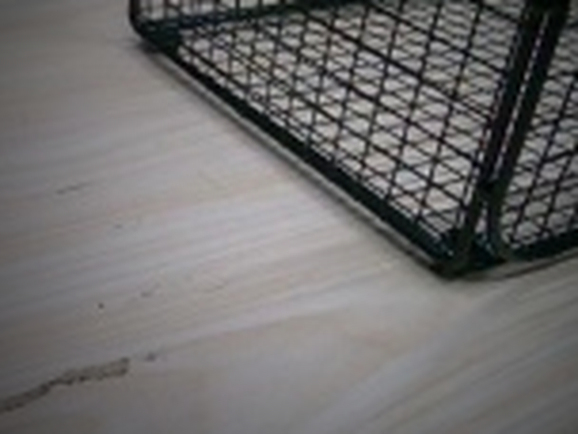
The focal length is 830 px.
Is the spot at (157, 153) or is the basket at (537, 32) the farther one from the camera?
When the spot at (157, 153) and the basket at (537, 32) are compared by camera distance, the farther is the spot at (157, 153).
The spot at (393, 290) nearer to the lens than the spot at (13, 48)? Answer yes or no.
yes
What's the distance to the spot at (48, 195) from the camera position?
By my estimate, the spot at (48, 195) is 26.8 cm from the camera.
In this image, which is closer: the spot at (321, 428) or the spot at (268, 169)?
From the camera's viewpoint, the closer of the spot at (321, 428) and the spot at (268, 169) is the spot at (321, 428).
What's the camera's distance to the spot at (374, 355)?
The estimated depth of the spot at (374, 355) from the camera is 22.5 cm.
